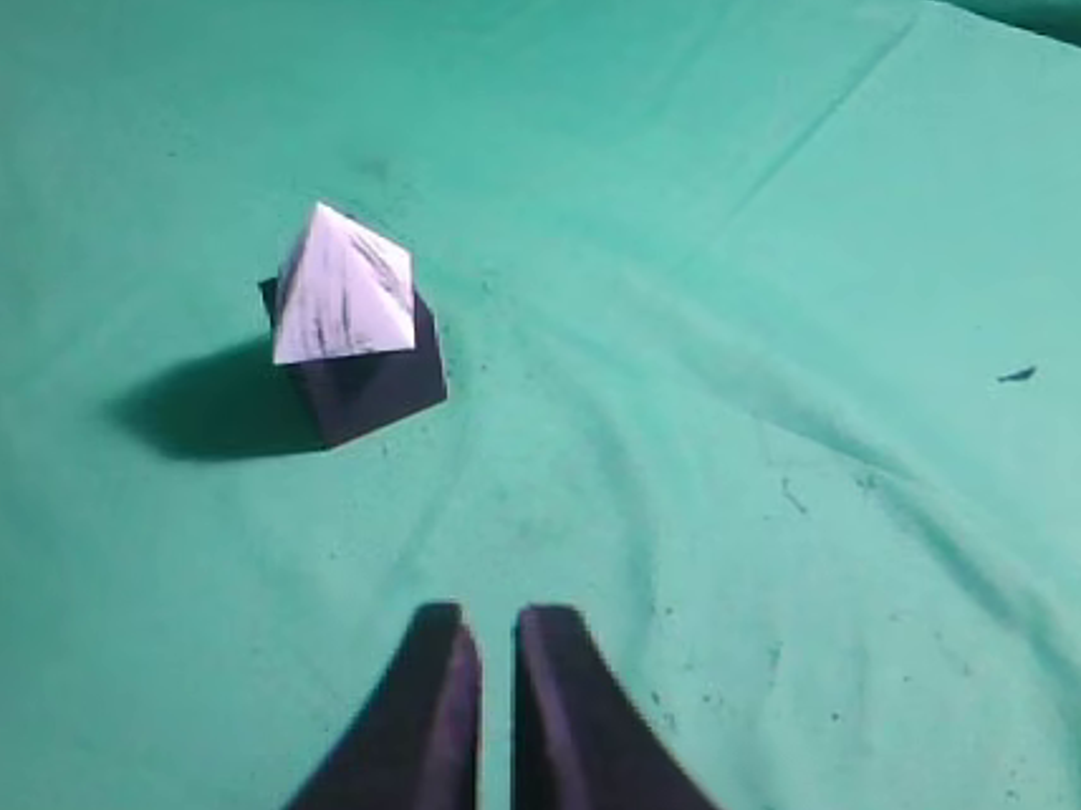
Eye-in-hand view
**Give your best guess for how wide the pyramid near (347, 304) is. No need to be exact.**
6 centimetres

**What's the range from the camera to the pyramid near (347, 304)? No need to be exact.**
52 centimetres

